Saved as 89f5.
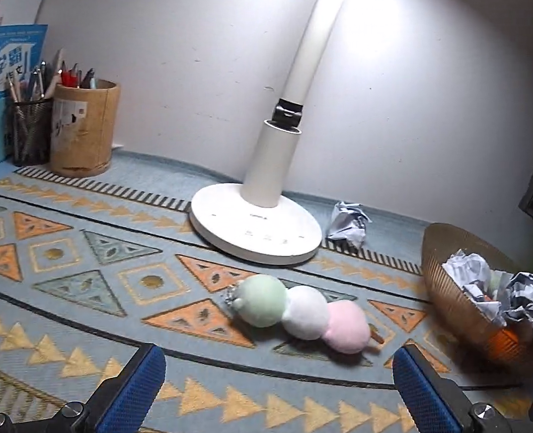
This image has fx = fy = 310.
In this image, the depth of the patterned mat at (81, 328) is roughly 17.4 cm.
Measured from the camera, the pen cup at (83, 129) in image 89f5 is 32.3 cm away.
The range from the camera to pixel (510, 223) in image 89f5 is 45.5 cm.
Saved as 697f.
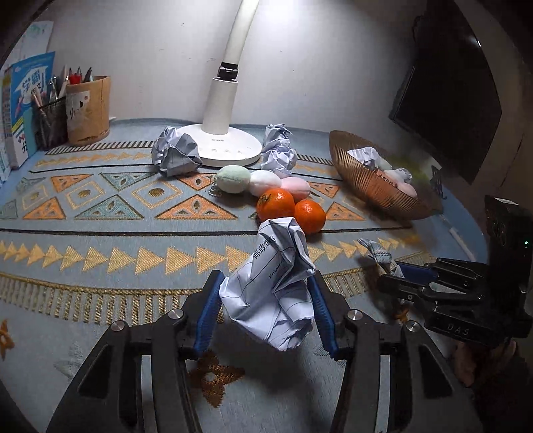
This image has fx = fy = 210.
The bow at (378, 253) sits 17.4 cm from the camera.
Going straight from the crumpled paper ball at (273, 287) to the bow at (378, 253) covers 12.7 cm.
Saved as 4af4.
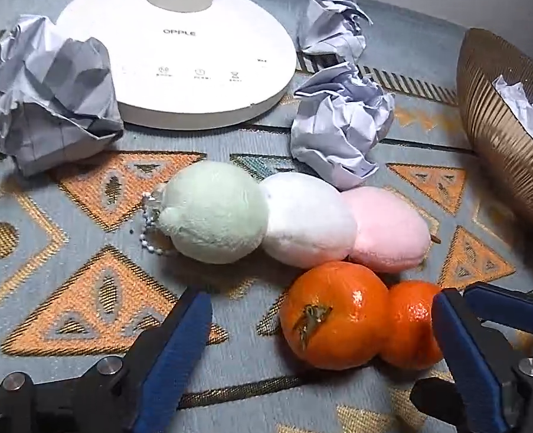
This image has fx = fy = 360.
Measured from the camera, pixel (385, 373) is 14.1 cm away.
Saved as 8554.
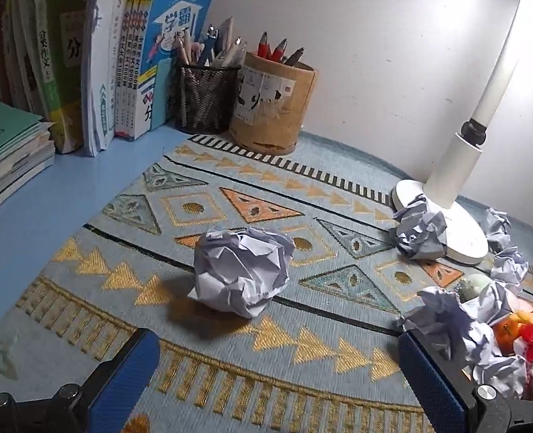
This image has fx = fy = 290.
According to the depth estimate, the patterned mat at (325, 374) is 15.1 cm from the camera.
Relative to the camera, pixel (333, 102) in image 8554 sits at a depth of 38.9 cm.
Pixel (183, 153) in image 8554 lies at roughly 32.1 cm from the camera.
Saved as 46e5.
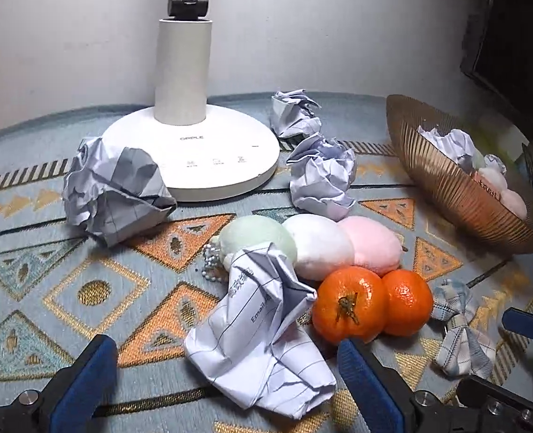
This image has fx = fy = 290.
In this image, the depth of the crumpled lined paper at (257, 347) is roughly 11.3 cm.
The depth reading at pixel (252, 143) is 24.6 cm.
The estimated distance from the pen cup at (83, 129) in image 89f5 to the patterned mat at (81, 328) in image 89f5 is 25.8 cm.
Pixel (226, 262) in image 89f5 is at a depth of 29.0 cm.
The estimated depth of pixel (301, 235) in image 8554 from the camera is 25.2 cm.
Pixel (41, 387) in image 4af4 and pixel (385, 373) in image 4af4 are 13.1 cm apart.
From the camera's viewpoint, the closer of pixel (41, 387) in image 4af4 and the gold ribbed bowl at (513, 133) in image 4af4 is pixel (41, 387) in image 4af4.
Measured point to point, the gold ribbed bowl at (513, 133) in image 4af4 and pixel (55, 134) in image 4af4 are 23.6 cm apart.
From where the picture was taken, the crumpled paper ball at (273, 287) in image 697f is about 10.3 cm away.
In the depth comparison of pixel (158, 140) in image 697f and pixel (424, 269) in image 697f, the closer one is pixel (424, 269) in image 697f.
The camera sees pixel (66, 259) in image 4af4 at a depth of 12.6 cm.
